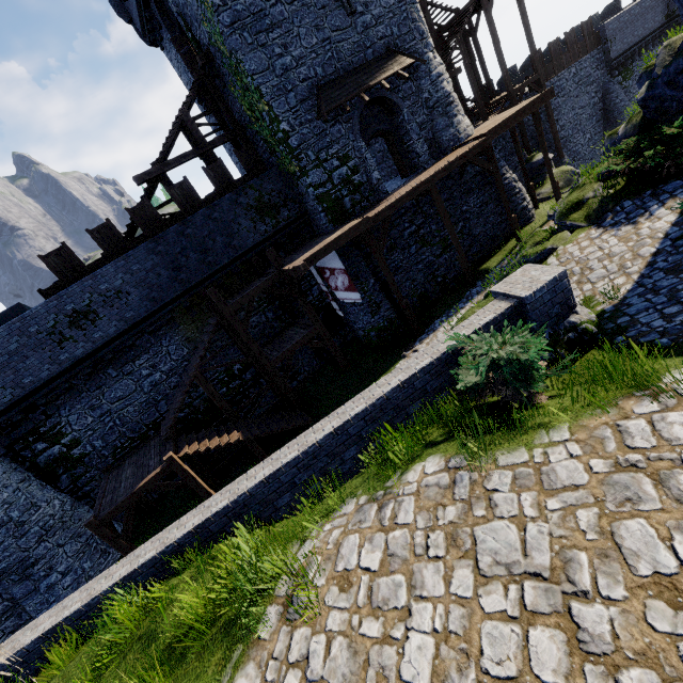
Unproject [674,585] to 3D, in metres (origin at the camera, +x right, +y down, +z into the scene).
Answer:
(2.36, 1.73, 2.42)

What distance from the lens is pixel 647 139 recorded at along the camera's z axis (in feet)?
36.1

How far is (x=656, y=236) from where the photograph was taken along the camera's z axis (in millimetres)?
8875

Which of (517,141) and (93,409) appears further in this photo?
(517,141)

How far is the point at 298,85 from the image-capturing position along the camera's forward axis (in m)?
15.3

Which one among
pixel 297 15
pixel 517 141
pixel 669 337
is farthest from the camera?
pixel 517 141

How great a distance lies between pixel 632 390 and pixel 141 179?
748 inches

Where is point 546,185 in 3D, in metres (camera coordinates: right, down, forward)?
(14.23, -10.83, 23.66)

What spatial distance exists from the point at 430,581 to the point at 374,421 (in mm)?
3226

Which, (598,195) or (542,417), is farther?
(598,195)

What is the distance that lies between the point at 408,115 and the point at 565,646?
2041 centimetres

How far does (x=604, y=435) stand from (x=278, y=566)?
4011mm

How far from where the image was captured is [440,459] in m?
4.50

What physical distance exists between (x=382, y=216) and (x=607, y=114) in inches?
1092

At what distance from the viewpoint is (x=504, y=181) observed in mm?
19469

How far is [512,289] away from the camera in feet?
21.9

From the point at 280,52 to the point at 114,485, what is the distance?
19118 millimetres

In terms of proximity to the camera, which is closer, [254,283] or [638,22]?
[254,283]

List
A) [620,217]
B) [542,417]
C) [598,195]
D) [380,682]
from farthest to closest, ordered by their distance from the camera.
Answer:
1. [598,195]
2. [620,217]
3. [542,417]
4. [380,682]

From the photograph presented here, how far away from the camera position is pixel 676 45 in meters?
11.6

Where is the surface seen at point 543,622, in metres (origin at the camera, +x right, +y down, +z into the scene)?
(1.55, 2.15, 2.61)

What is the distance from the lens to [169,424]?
14070 mm

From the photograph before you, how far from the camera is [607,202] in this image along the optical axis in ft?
37.8
